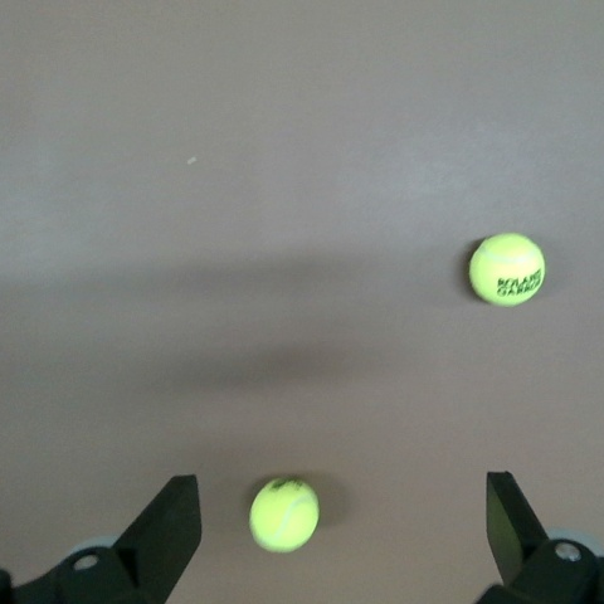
The distance from the fingertips to the yellow-green tennis ball located at column 507, row 264 is 12.6 in.
